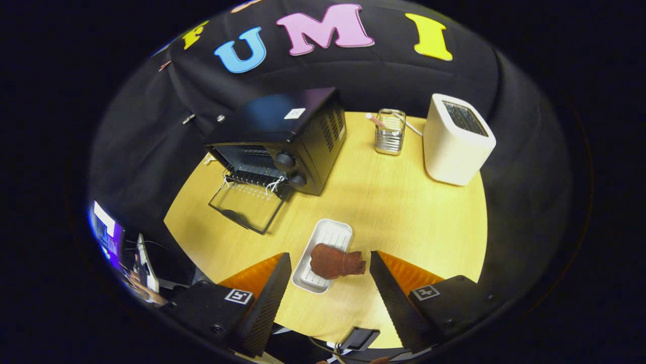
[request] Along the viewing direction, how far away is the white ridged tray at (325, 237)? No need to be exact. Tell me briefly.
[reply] The depth of the white ridged tray at (325, 237) is 31 cm.
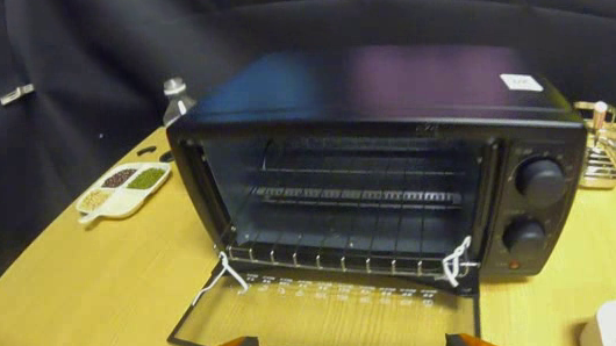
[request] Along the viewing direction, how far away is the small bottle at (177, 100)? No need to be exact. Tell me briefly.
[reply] The depth of the small bottle at (177, 100) is 48 cm.
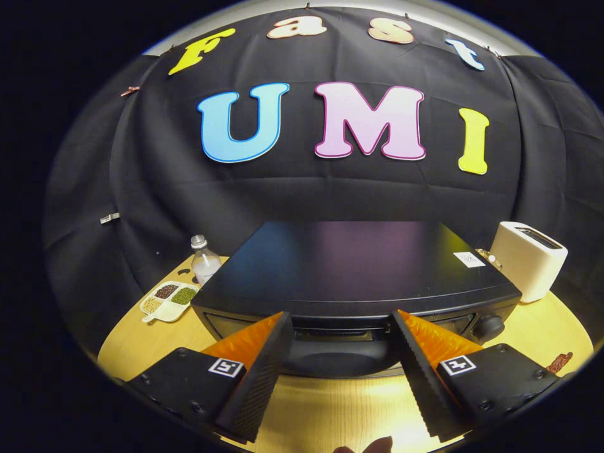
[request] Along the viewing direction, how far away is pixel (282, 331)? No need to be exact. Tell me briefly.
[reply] The depth of pixel (282, 331) is 12 cm.
